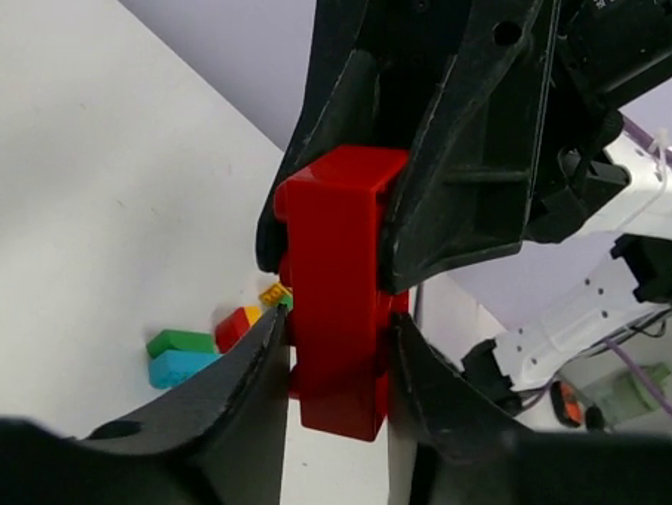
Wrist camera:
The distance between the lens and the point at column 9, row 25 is 60.1 cm.
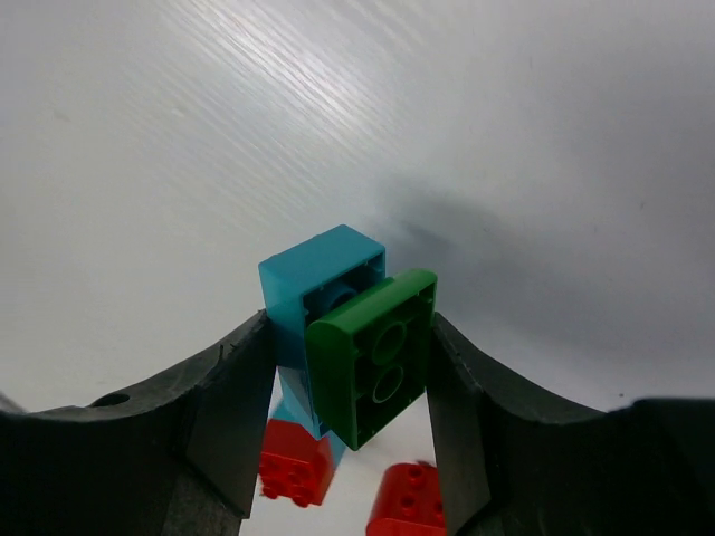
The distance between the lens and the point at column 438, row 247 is 16.3 cm.
